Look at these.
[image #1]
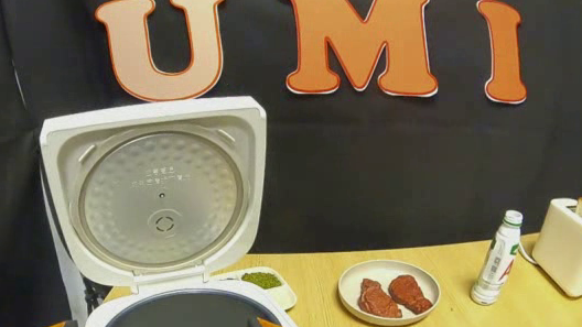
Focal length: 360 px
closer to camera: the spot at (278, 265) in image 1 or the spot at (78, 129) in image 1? The spot at (78, 129) in image 1, by the look of it.
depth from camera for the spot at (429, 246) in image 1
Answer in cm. It's about 87.7 cm away.
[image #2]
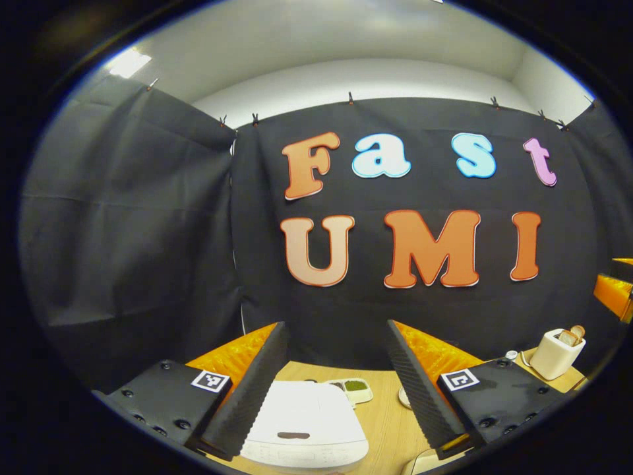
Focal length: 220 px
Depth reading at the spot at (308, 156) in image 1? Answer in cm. That's 84.7 cm.
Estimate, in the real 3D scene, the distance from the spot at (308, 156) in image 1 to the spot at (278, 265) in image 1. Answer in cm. roughly 29.3 cm
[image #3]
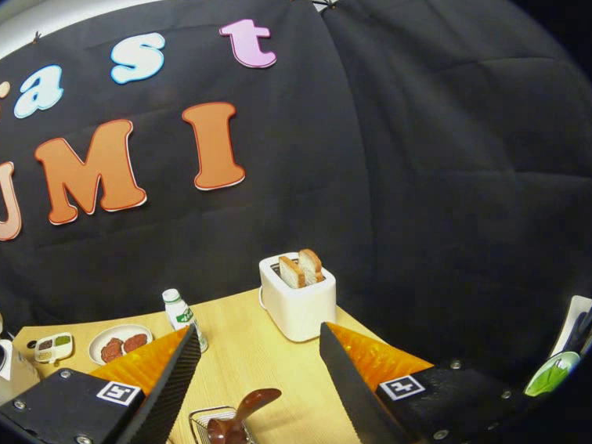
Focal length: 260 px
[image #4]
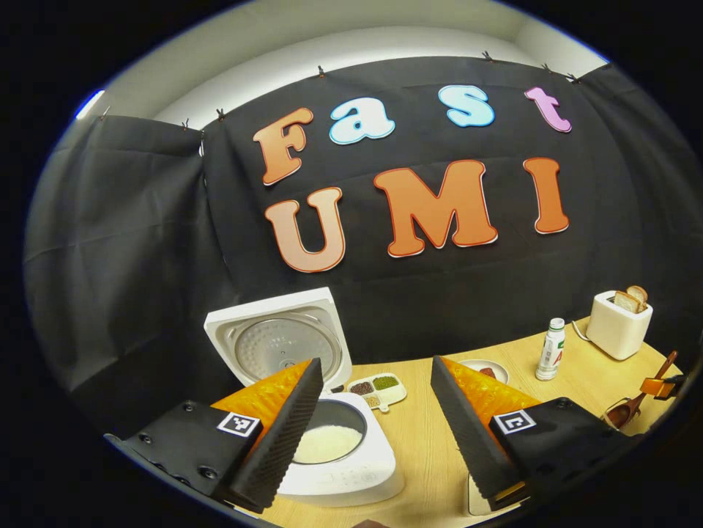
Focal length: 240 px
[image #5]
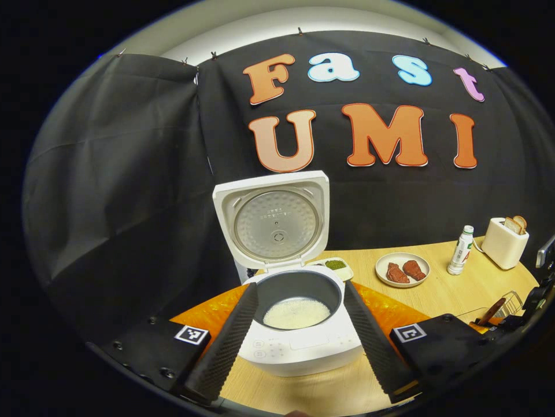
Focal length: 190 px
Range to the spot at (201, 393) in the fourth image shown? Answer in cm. Its depth is about 63.1 cm.
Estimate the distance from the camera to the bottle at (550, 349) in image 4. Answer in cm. I'd say 36.1 cm.
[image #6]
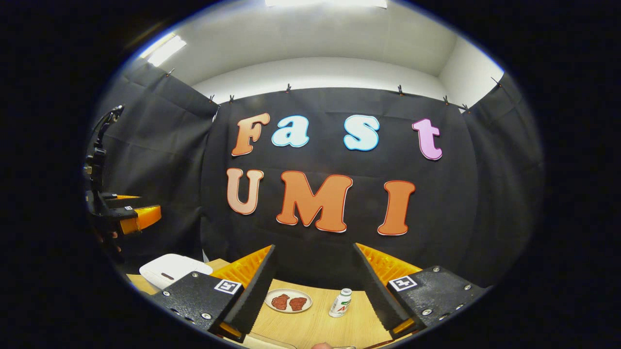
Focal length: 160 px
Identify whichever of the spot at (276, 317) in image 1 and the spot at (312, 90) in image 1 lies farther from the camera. The more distant is the spot at (312, 90) in image 1.
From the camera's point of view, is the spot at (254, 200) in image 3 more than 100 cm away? No.
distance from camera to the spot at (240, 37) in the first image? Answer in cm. Roughly 78.4 cm from the viewpoint.
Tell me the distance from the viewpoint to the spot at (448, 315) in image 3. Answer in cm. Somewhere near 69.9 cm.
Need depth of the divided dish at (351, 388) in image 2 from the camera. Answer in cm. I'd estimate 53.5 cm.
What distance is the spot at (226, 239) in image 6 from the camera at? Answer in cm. The camera is 82.7 cm from the spot at (226, 239) in image 6.
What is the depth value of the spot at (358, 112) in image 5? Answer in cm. Approximately 63.5 cm.
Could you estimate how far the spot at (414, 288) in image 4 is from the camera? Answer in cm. I'd say 76.7 cm.
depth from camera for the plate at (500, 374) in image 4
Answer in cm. Depth: 46.8 cm.
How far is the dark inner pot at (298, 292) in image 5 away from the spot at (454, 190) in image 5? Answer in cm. roughly 77.8 cm
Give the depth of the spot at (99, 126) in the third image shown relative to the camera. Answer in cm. The depth is 52.4 cm.
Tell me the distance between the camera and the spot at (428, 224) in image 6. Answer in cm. About 57.3 cm from the camera.
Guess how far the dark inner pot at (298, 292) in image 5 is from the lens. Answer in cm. It's 45.8 cm away.
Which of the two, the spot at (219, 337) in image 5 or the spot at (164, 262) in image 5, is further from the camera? The spot at (164, 262) in image 5 is further.
